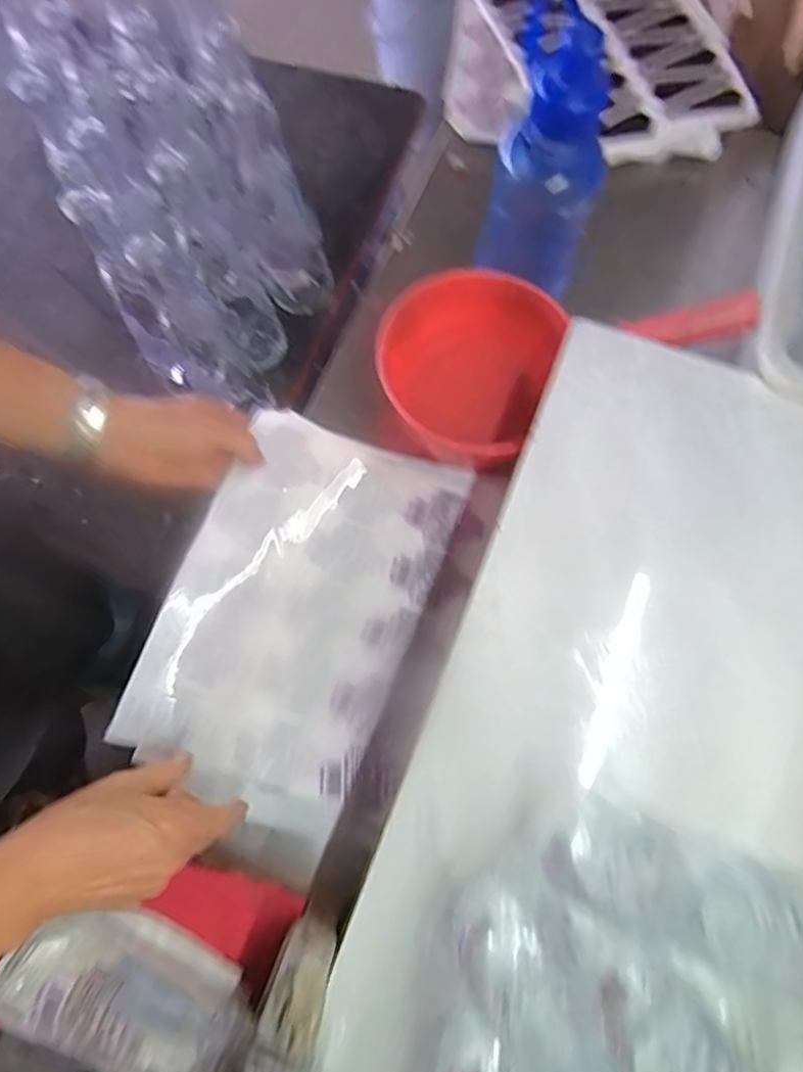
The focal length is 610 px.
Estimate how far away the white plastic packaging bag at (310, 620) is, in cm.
51.0
